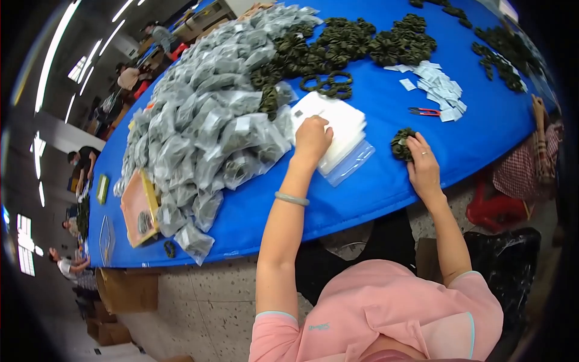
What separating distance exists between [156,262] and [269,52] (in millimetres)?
892

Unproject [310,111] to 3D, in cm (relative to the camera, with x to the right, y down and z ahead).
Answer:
(6.3, -20.1, 49.0)

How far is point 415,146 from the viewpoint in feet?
1.058

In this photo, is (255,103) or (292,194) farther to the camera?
(255,103)

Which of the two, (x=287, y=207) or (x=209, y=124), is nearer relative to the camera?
(x=287, y=207)

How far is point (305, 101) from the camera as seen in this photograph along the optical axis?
50.6 centimetres

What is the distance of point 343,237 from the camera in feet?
3.511

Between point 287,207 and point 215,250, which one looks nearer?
point 287,207

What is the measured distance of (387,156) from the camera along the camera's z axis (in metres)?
0.391

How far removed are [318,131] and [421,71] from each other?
442 millimetres

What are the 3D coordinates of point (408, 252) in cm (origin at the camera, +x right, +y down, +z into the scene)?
(39.2, 22.5, 47.8)

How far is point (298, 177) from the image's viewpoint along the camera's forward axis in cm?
35.6

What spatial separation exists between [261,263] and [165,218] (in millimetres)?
373

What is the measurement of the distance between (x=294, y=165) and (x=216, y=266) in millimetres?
1383

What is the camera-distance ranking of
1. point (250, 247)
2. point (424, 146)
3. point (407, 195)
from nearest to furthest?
point (424, 146) < point (407, 195) < point (250, 247)

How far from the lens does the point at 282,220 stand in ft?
1.088

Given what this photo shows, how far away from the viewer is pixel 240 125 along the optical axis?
0.411 meters

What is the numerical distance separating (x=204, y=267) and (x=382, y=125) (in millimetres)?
1613

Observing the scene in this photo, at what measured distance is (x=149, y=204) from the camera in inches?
20.11

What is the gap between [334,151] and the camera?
16.94 inches

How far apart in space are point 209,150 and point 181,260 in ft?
1.330

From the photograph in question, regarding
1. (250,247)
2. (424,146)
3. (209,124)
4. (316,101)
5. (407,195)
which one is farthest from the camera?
(316,101)

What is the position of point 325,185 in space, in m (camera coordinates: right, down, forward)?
(0.085, 0.006, 0.422)
